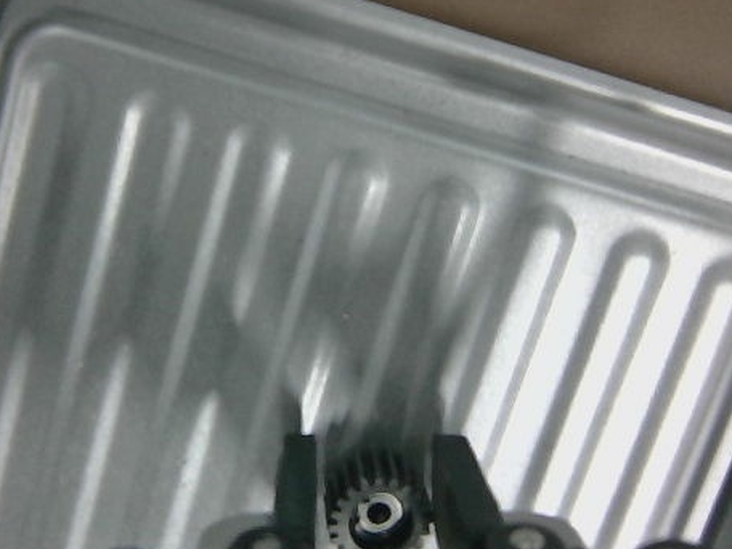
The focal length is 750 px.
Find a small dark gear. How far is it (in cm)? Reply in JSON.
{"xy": [376, 509], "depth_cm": 15.1}
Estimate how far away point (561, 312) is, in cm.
15.5
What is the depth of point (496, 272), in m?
0.154
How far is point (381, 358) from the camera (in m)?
0.156
